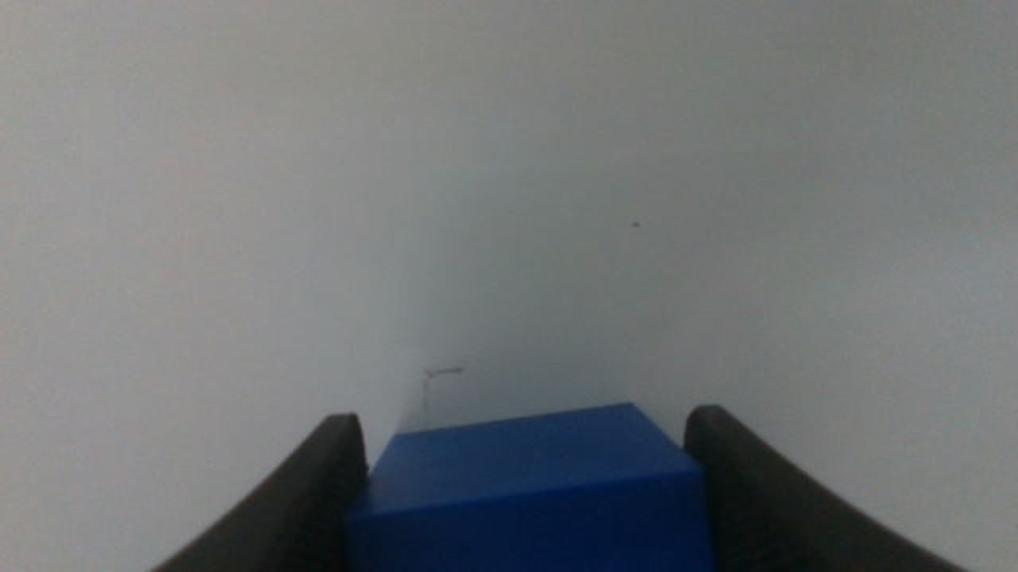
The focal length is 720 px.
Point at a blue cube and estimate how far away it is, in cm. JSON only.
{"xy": [560, 491], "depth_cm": 10.8}
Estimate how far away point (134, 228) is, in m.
0.155
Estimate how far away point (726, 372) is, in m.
0.159
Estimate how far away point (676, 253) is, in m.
0.160
